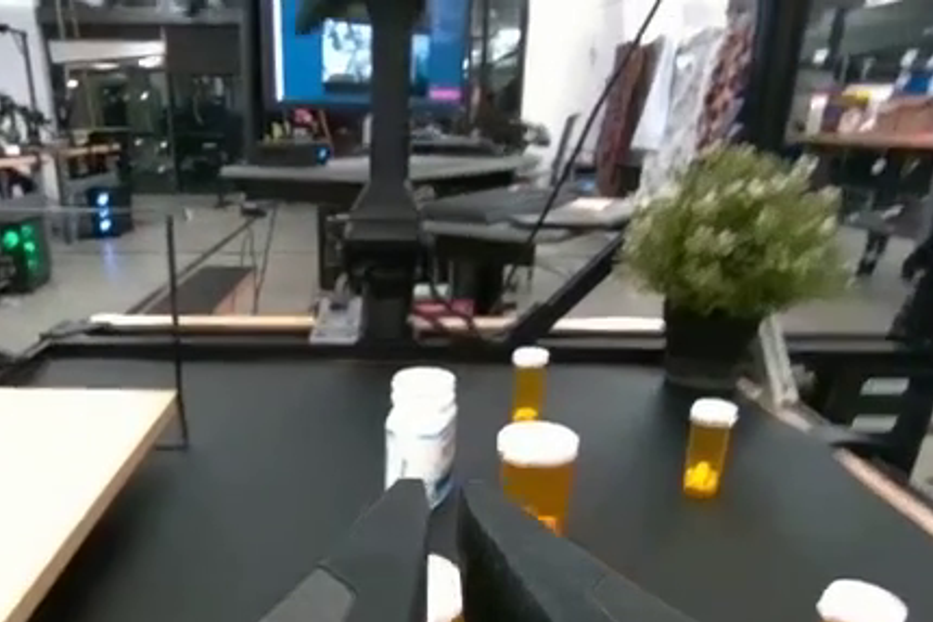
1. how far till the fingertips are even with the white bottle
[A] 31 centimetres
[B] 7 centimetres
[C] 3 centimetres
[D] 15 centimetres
A
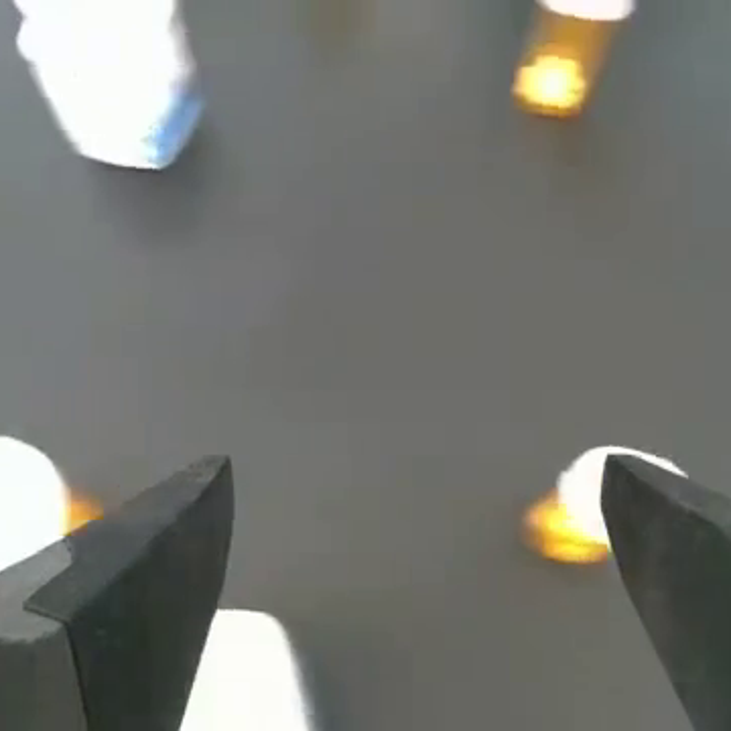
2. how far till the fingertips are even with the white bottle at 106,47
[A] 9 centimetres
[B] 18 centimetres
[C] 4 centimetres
B
